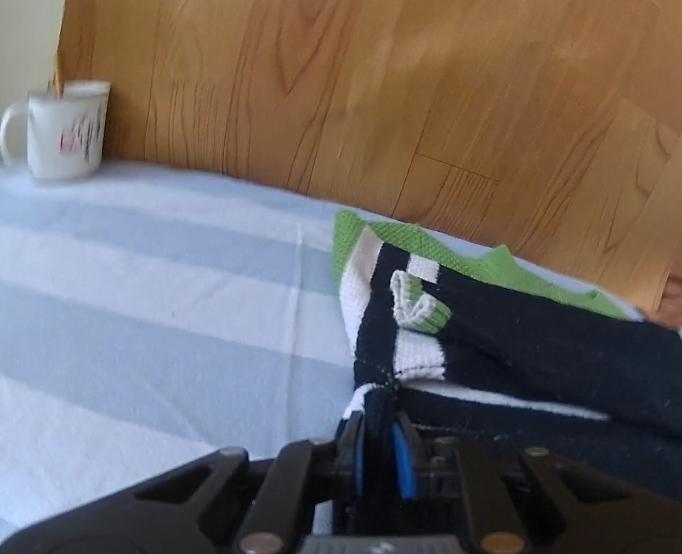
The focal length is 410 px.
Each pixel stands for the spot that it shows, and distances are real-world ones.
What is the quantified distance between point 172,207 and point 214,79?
0.127m

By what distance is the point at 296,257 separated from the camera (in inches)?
10.57

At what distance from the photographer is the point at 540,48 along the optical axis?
0.295 meters

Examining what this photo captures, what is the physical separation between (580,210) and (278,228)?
304 mm

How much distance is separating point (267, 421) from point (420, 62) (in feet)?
1.003

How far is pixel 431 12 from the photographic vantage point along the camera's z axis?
0.289m

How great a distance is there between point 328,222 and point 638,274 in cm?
37.0

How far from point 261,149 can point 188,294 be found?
0.197 metres

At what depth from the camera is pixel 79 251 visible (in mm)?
216

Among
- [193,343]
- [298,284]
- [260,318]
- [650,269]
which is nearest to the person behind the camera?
[193,343]

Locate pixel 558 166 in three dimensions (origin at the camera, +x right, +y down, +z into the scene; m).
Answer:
(0.209, -0.115, 0.351)

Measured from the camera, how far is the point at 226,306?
20.8cm

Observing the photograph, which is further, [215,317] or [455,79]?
[455,79]

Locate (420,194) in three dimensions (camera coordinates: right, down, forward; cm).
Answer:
(7.4, -7.9, 37.8)

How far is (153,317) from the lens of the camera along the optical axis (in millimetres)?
187

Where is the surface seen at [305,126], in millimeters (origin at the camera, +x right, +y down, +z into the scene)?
(-34, -135, 348)

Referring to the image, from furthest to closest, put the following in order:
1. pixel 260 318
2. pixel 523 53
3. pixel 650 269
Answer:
pixel 650 269, pixel 523 53, pixel 260 318

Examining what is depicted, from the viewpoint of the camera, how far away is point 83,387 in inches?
5.51

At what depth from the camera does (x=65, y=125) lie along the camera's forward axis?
285 mm

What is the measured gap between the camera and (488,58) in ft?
1.006

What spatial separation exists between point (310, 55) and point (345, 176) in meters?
0.119

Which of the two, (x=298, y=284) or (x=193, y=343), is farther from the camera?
(x=298, y=284)
